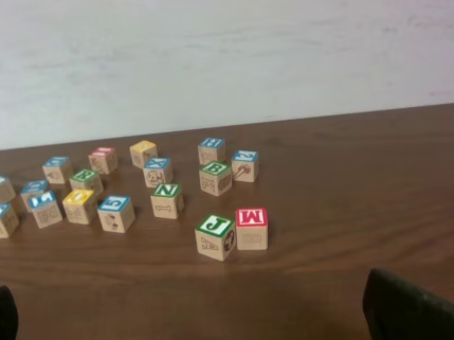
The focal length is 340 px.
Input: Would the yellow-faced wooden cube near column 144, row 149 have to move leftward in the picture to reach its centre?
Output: No
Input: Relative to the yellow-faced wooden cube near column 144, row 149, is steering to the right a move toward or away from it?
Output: Away from
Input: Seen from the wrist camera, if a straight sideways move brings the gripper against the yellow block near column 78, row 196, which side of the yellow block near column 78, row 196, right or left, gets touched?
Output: Right
